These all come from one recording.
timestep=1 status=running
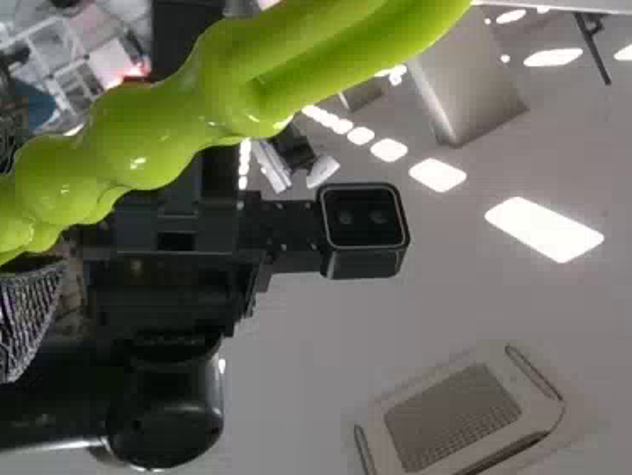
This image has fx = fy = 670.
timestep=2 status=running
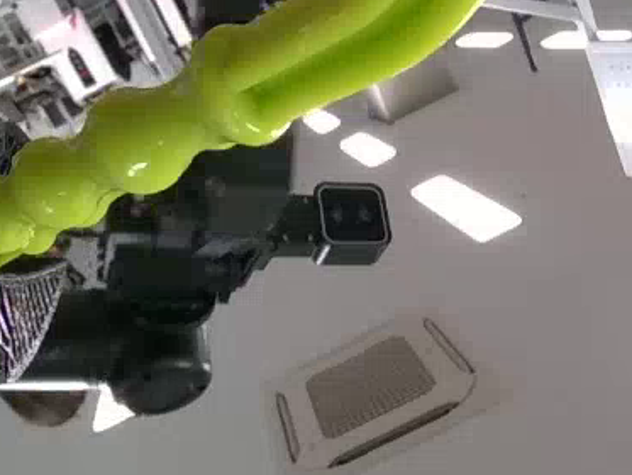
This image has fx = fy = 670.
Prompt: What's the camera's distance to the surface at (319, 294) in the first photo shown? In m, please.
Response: 4.61 m

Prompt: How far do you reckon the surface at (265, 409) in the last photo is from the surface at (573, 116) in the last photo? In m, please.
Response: 2.82 m

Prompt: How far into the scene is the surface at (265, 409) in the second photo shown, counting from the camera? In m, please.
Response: 3.08 m

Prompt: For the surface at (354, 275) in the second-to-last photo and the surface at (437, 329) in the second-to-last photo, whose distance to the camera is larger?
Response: The surface at (437, 329) in the second-to-last photo

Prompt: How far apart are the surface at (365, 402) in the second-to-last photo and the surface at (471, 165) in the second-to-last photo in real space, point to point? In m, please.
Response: 2.60 m

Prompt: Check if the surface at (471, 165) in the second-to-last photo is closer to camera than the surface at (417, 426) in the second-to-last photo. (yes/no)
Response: No

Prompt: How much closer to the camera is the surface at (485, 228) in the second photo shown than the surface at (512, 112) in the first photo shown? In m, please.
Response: 2.18 m

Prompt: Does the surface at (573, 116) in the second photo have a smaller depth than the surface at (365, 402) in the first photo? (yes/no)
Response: No

